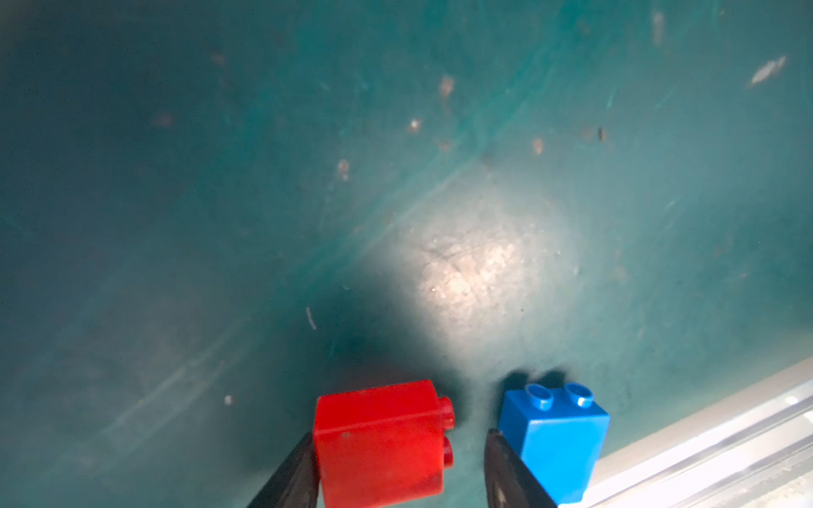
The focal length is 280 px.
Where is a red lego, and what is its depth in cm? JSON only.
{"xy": [382, 443], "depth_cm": 8.0}
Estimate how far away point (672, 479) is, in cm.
14.2
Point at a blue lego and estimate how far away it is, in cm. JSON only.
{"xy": [554, 424], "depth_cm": 9.7}
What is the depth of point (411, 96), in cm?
7.4
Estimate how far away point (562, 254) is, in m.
0.095
